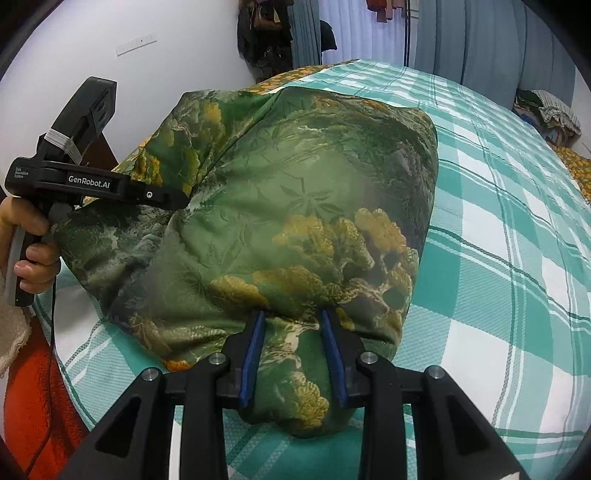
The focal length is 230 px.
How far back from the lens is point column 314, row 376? Maybe 0.094 m.
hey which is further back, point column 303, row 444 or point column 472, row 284 I think point column 472, row 284.
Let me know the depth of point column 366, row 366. Depth: 0.072 m.
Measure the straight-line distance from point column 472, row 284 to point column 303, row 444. Best guess: 0.196 m.
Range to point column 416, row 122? Maybe 0.192 m.
